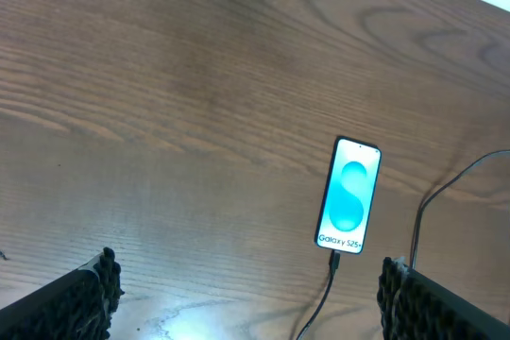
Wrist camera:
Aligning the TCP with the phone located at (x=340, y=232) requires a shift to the right.
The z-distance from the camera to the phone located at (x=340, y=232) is 43.8 centimeters.
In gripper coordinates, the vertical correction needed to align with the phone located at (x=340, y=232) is 20.0 centimeters down.
